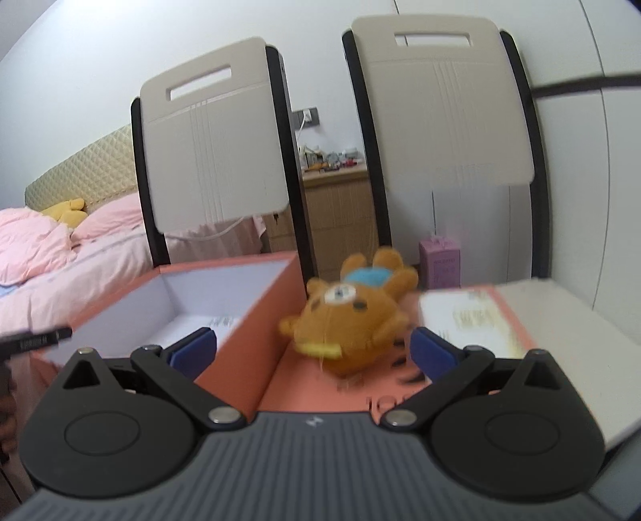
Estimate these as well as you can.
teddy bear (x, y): (353, 313)
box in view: yes
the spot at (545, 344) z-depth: 294 mm
